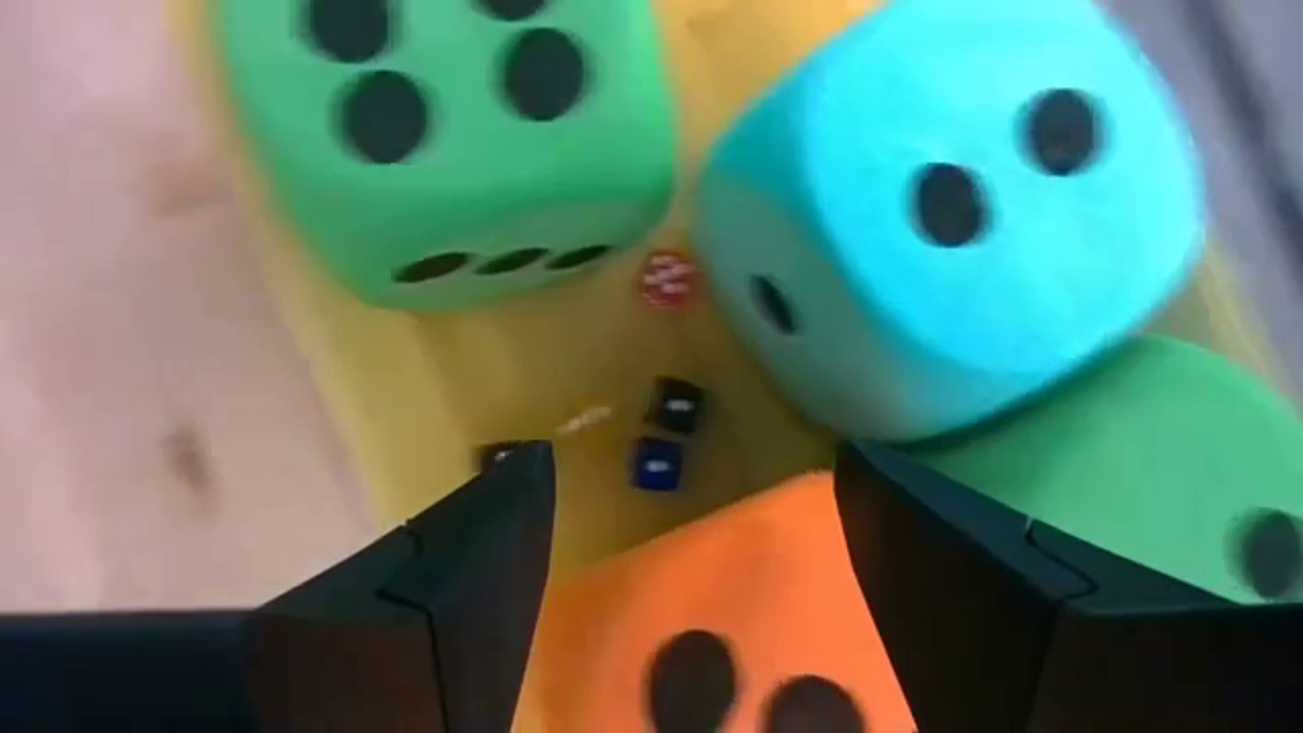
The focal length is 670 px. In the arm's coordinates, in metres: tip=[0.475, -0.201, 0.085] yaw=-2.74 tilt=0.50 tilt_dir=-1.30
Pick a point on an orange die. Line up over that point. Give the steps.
Orange die: at (713, 613)
Where the gripper would land: (669, 468)
Offset right in the picture ≈ 0.000 m
Offset up in the picture ≈ -0.022 m
Picture right, in the arm's axes = (cos(yaw), sin(yaw)) = (cos(-2.74), sin(-2.74)) = (-0.920, -0.391)
Picture up, in the arm's axes = (-sin(yaw), cos(yaw)) = (0.391, -0.920)
Move = offset right × picture right + offset up × picture up = 0.000 × (-0.920, -0.391) + (-0.022) × (0.391, -0.920) = (-0.009, 0.020) m
Goal = tip + move = (0.475, -0.201) + (-0.009, 0.020) = (0.466, -0.181) m
Length of the move = √((-0.009)² + 0.020²) = 0.022 m
Lined up to begin with (within 0.02 m)? 0.022 ≥ 0.02, so no
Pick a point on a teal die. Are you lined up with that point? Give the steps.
Teal die: at (947, 227)
Where the gripper would land: (669, 468)
Offset right in the picture ≈ 0.045 m
Offset up in the picture ≈ 0.046 m
Picture right, in the arm's axes = (cos(yaw), sin(yaw)) = (cos(-2.74), sin(-2.74)) = (-0.920, -0.391)
Picture up, in the arm's axes = (-sin(yaw), cos(yaw)) = (0.391, -0.920)
Move = offset right × picture right + offset up × picture up = 0.045 × (-0.920, -0.391) + 0.046 × (0.391, -0.920) = (-0.023, -0.060) m
Goal = tip + move = (0.475, -0.201) + (-0.023, -0.060) = (0.452, -0.261) m
Length of the move = √((-0.023)² + (-0.060)²) = 0.064 m
Lined up (within 0.02 m)? 0.064 ≥ 0.02, so no
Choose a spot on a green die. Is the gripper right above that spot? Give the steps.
Green die: at (459, 131)
Where the gripper would land: (669, 468)
Offset right in the picture ≈ -0.044 m
Offset up in the picture ≈ 0.060 m
Picture right, in the arm's axes = (cos(yaw), sin(yaw)) = (cos(-2.74), sin(-2.74)) = (-0.920, -0.391)
Picture up, in the arm's axes = (-sin(yaw), cos(yaw)) = (0.391, -0.920)
Move = offset right × picture right + offset up × picture up = -0.044 × (-0.920, -0.391) + 0.060 × (0.391, -0.920) = (0.064, -0.038) m
Goal = tip + move = (0.475, -0.201) + (0.064, -0.038) = (0.539, -0.239) m
Length of the move = √(0.064² + (-0.038)²) = 0.074 m
Lined up (within 0.02 m)? 0.074 ≥ 0.02, so no
